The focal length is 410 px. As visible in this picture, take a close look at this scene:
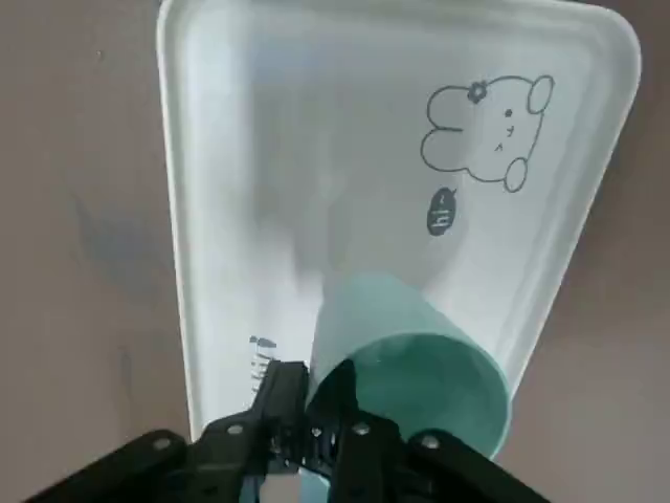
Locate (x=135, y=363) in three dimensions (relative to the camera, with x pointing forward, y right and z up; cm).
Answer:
(24.6, -12.4, -6.6)

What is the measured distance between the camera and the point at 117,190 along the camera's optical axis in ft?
0.649

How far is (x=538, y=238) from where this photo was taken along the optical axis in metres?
0.238

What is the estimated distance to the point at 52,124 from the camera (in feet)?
0.594

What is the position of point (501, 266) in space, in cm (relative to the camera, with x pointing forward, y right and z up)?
(24.4, 9.9, -0.7)

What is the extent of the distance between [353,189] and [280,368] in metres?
0.107

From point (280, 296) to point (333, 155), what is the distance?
0.086 meters

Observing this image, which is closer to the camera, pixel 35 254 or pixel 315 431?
pixel 315 431

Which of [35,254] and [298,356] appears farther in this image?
[298,356]

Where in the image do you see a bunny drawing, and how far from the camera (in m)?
(493, 132), 0.206 m

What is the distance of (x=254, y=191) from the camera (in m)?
0.205

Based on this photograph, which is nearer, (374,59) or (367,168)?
(374,59)

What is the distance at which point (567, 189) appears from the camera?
0.735 feet

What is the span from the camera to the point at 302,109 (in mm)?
190

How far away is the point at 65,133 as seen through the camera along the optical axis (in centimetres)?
18.3

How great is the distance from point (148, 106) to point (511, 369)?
0.899 ft

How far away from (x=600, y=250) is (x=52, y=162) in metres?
0.304

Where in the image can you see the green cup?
[409,362]

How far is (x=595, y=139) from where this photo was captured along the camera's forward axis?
0.211 meters

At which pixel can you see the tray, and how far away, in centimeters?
(262,158), 19.8 centimeters
